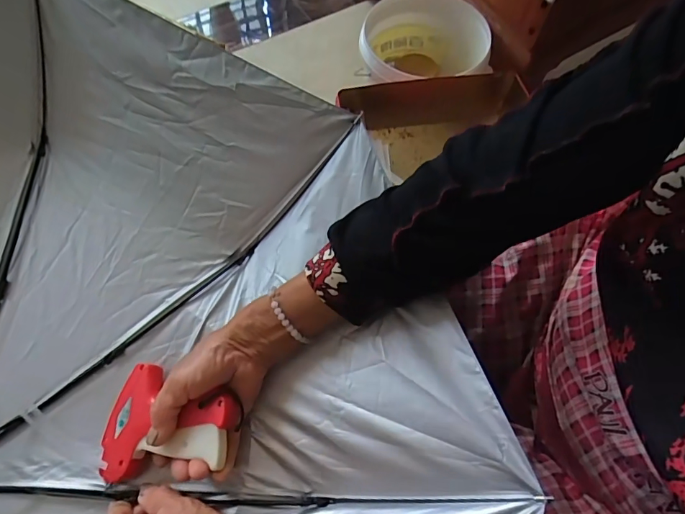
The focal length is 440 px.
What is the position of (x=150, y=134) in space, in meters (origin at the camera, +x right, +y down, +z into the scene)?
(-0.204, -0.129, 0.466)

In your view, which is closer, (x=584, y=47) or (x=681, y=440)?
(x=681, y=440)

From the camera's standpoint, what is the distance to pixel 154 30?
436mm

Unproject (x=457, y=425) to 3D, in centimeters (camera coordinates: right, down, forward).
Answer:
(9.1, 13.4, 35.0)

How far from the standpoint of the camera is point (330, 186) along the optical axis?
0.45 meters

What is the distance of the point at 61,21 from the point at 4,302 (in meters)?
0.29

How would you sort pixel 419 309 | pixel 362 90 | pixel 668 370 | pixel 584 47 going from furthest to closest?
pixel 584 47 > pixel 362 90 > pixel 419 309 > pixel 668 370

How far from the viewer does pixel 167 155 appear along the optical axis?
46.9cm

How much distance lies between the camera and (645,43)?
0.748 ft

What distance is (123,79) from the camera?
1.497 ft

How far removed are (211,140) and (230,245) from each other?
11.3cm

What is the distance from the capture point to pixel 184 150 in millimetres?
466

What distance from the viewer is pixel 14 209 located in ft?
1.50

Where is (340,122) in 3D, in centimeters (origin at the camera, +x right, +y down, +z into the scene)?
(-0.2, -13.4, 43.8)

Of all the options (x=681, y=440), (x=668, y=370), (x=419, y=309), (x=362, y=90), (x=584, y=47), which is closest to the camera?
(x=681, y=440)

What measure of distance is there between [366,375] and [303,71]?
1.02 meters

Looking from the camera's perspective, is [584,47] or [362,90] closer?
[362,90]

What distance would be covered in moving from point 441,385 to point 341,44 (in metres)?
1.04

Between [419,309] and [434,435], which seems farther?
[419,309]

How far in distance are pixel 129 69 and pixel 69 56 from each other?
6.7cm

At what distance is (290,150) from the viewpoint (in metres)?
0.46

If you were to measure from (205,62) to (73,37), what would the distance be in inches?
5.60

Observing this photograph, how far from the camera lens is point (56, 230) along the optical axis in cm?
46.2
